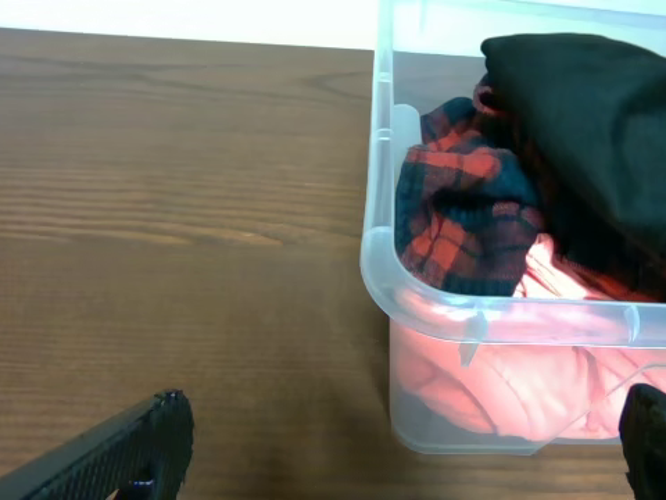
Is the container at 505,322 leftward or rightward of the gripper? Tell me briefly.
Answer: Should be right.
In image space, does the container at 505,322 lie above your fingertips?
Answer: Yes.
